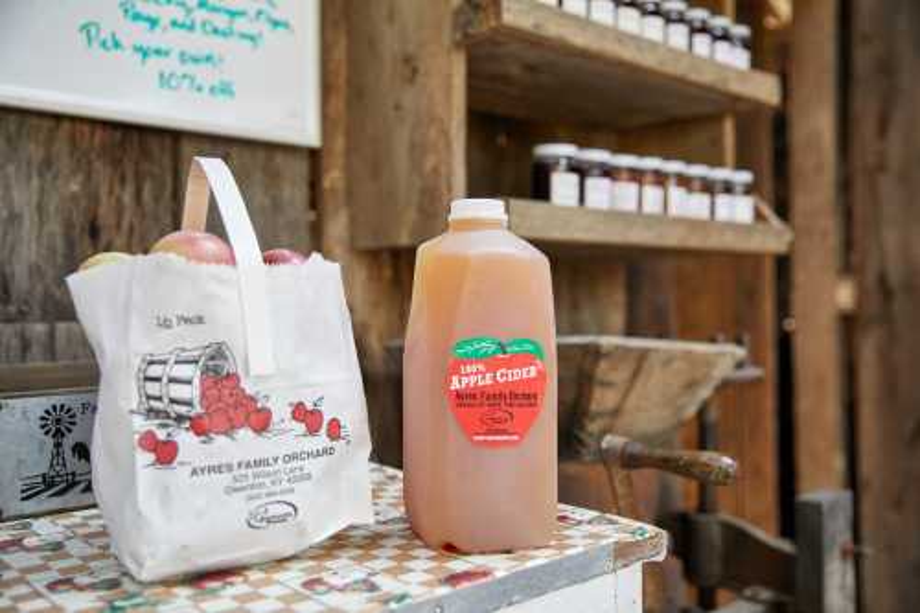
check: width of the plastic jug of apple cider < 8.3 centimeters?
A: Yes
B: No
B
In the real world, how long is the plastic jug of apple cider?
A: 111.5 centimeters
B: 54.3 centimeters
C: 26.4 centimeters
C
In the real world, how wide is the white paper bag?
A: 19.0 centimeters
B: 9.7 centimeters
A
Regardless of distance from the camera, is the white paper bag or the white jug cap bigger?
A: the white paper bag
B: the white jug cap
A
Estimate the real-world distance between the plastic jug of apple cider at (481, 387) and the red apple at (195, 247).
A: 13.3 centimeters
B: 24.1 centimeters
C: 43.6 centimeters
B
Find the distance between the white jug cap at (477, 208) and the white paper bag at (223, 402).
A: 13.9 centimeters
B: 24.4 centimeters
B
